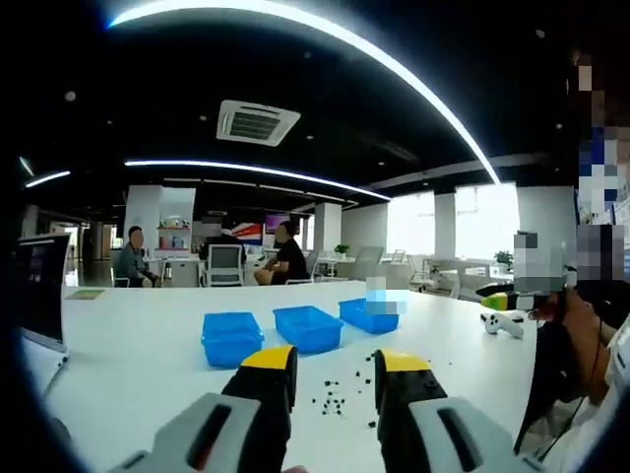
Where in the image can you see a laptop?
[41, 286]

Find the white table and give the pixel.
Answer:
(138, 334)

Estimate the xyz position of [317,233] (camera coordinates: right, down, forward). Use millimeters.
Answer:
(-356, -653, 5719)

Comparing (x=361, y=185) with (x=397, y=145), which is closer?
(x=397, y=145)

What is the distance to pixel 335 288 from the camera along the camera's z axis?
1163mm

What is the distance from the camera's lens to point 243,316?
478 mm

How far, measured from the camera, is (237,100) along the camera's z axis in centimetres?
155.0

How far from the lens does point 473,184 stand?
12.566 feet

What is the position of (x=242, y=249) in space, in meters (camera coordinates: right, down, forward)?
(-1.153, -0.091, 2.561)

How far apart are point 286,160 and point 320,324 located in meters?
3.722

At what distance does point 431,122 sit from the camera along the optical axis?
7.092 feet

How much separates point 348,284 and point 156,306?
1061mm

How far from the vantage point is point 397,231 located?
5418 mm

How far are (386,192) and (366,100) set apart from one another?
357.4 centimetres

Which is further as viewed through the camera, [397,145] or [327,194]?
[327,194]

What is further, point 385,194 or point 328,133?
point 385,194

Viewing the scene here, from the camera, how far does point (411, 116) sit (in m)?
2.112

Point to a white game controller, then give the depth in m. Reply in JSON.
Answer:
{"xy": [503, 322], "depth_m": 0.414}

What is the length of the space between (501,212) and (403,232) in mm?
2687

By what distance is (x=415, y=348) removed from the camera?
0.423m
